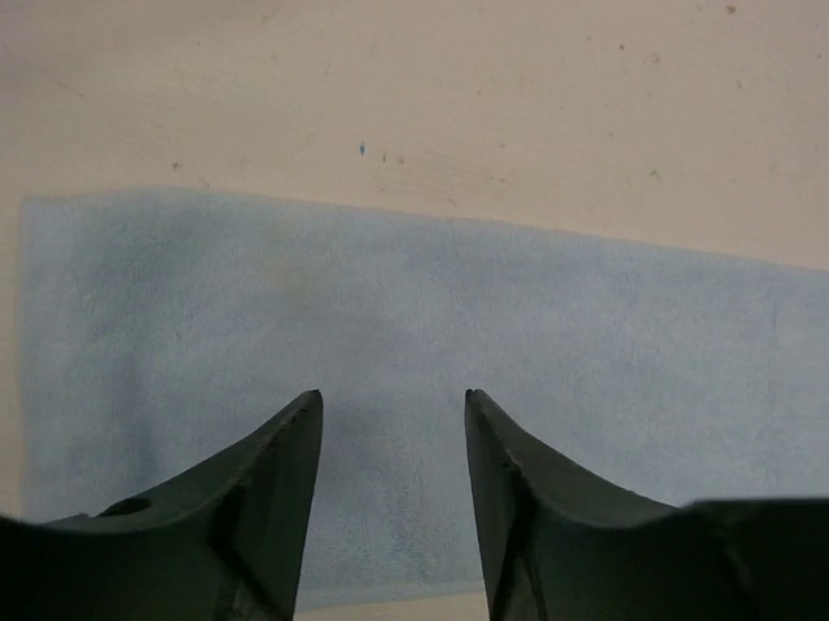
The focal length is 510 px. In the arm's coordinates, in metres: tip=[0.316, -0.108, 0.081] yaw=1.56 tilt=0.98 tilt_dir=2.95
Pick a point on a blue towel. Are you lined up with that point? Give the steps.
Blue towel: at (518, 337)
Where the gripper would land if it went straight down: (359, 390)
Offset right in the image ≈ 0.074 m
Offset up in the image ≈ 0.024 m
Image right, in the arm's axes = (cos(yaw), sin(yaw)) = (cos(1.56), sin(1.56)) = (0.011, 1.000)
Image up, in the arm's axes = (-sin(yaw), cos(yaw)) = (-1.000, 0.011)
Move = offset right * image right + offset up * image up = 0.074 * (0.011, 1.000) + 0.024 * (-1.000, 0.011) = (-0.023, 0.074) m
New position = tip + move = (0.316, -0.108) + (-0.023, 0.074) = (0.293, -0.034) m
Distance to move = sqrt((-0.023)^2 + 0.074^2) = 0.077 m
Lined up (within 0.02 m)? 0.077 >= 0.02, so no
